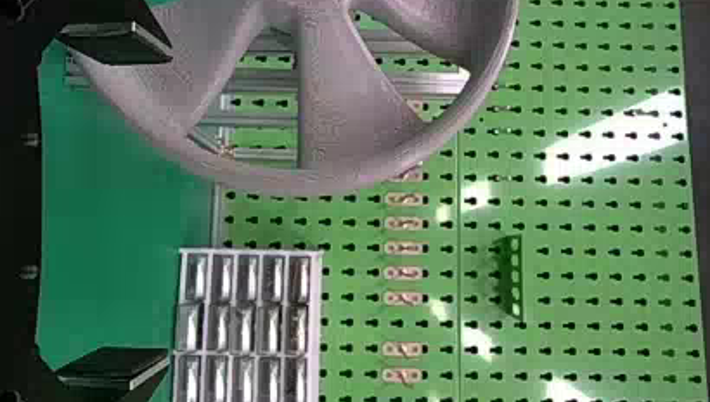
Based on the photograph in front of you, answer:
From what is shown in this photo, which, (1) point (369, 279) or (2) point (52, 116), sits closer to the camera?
(2) point (52, 116)

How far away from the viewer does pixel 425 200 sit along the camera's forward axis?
0.784 metres

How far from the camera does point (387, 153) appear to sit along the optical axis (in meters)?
0.229

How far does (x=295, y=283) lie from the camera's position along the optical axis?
606 millimetres

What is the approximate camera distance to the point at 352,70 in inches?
9.60

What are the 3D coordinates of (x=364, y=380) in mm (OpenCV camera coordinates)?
(19, 355, 732)

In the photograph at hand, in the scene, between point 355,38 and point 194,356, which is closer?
point 355,38

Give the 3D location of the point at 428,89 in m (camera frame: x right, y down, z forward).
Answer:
(0.078, -0.118, 0.396)

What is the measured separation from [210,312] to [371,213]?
35.4 cm

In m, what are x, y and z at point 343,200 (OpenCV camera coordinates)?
(-0.023, -0.001, 0.777)

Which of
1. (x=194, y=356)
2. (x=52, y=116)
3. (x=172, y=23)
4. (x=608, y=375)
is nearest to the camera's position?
(x=172, y=23)

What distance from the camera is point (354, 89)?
0.247 meters

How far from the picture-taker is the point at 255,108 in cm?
80.0

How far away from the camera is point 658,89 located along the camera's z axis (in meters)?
0.810

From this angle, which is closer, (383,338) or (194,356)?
(194,356)

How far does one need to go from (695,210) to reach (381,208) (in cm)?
73.8

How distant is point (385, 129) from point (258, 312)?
1.446 ft

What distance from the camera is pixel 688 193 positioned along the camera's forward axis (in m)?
0.782

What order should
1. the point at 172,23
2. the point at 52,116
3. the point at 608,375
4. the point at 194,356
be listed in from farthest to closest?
the point at 608,375, the point at 194,356, the point at 52,116, the point at 172,23

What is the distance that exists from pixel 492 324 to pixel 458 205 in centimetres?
25.3

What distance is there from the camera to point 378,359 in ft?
2.419

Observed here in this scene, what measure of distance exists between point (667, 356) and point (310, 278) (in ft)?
2.432

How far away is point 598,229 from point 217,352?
77.1 cm
